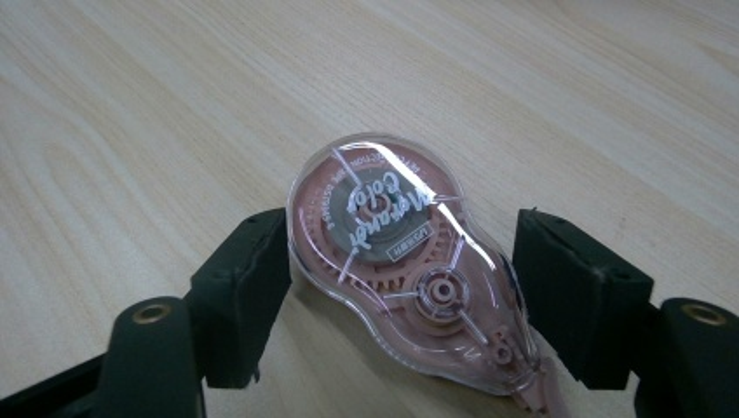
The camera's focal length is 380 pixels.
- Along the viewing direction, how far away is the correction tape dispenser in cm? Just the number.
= 10.2
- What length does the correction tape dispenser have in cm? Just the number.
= 7.5
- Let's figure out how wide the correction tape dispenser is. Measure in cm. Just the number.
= 3.9
